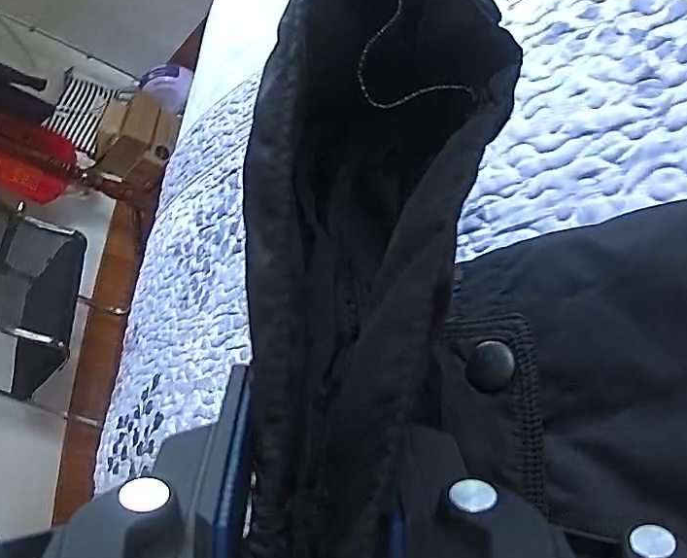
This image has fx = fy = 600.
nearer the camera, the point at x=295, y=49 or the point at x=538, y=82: the point at x=295, y=49
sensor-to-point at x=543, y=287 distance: 28.0 centimeters
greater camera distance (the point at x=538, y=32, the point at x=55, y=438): the point at x=55, y=438
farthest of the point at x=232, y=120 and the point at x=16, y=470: the point at x=16, y=470
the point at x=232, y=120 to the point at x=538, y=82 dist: 59.0 centimeters
